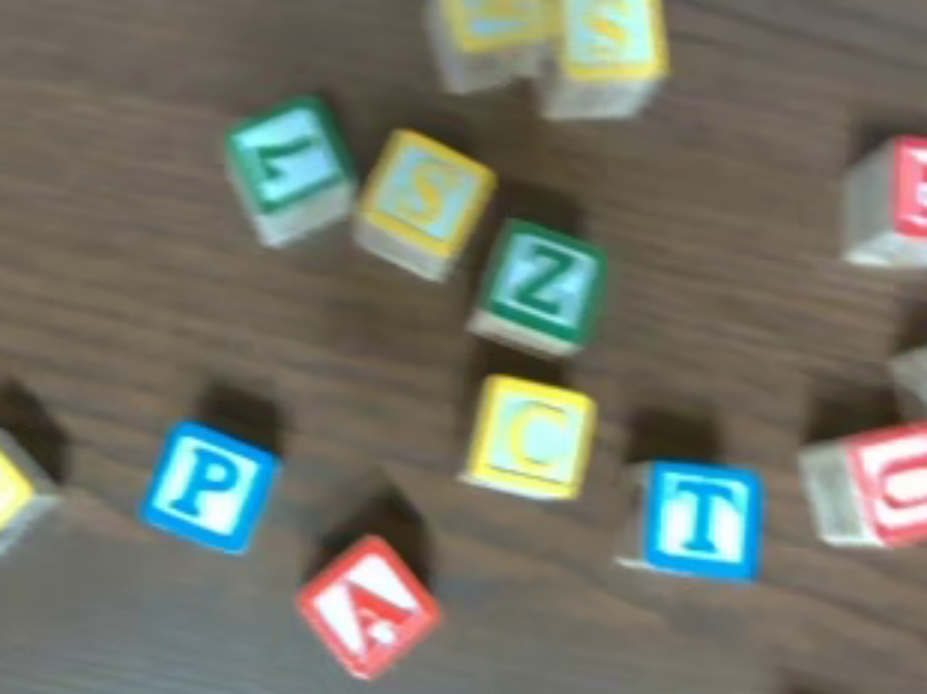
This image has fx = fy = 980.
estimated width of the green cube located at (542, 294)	3 cm
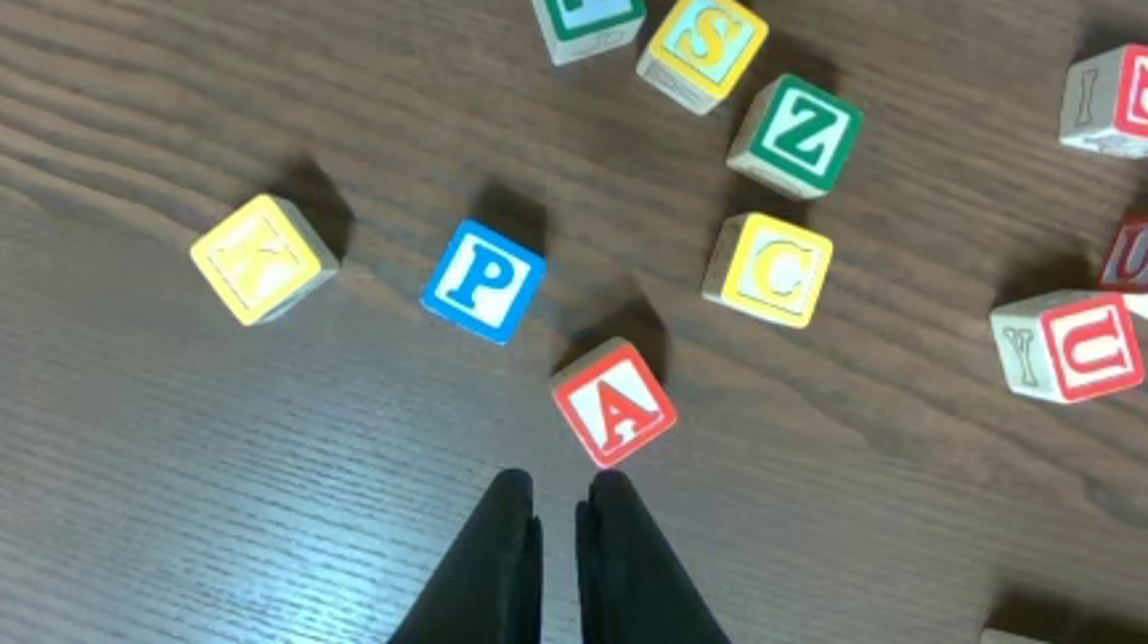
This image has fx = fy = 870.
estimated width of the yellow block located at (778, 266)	3 cm
